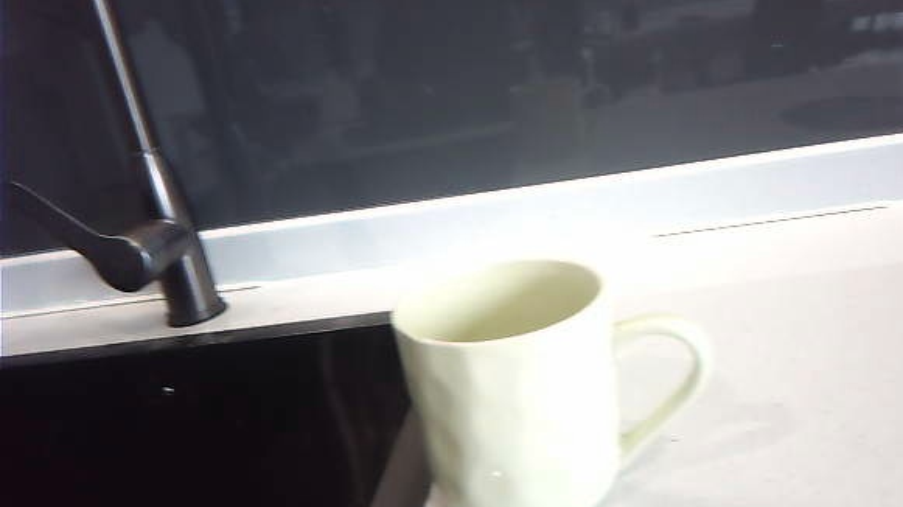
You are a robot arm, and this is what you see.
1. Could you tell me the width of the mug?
0.12 metres
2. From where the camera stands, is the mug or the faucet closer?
the mug
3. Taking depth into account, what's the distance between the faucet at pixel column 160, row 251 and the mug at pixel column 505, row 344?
0.39 metres
